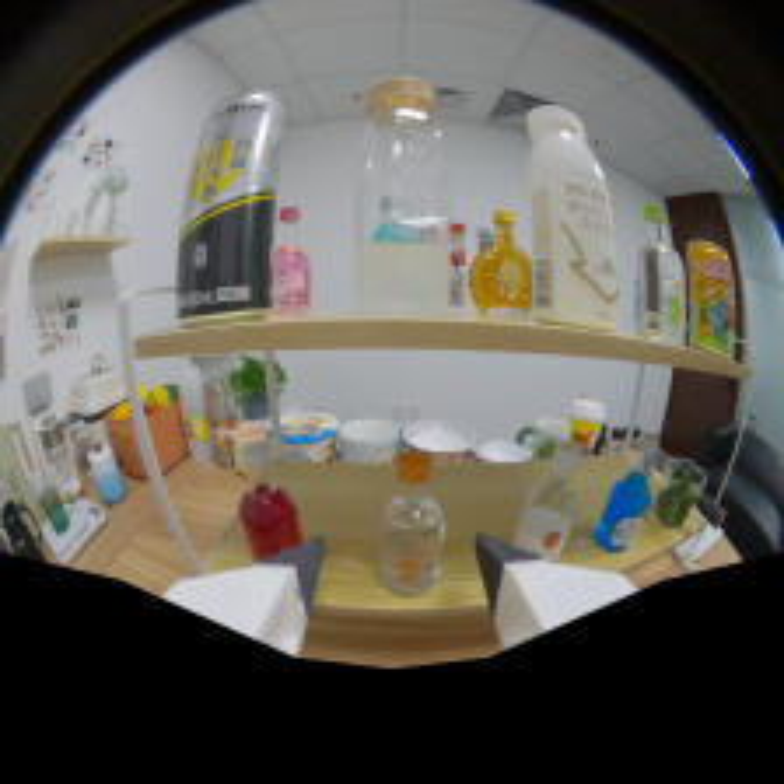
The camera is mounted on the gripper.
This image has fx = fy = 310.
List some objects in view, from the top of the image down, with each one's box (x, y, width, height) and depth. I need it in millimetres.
clear glass jar: [354, 77, 98, 238], 110 mm
black and silver can: [178, 91, 106, 235], 112 mm
white yogurt bottle: [528, 105, 92, 227], 113 mm
pink bottle: [273, 206, 39, 106], 225 mm
yellow liquor bottle: [469, 210, 63, 108], 225 mm
green potted plant: [228, 354, 59, 66], 1267 mm
white bowl: [402, 420, 74, 42], 596 mm
clear bottle with white cap: [514, 441, 67, 119], 160 mm
white bowl: [476, 441, 56, 21], 638 mm
clear bottle with orange cap: [378, 452, 66, 143], 153 mm
blue bottle: [595, 469, 56, 84], 168 mm
red bottle: [238, 483, 63, 77], 162 mm

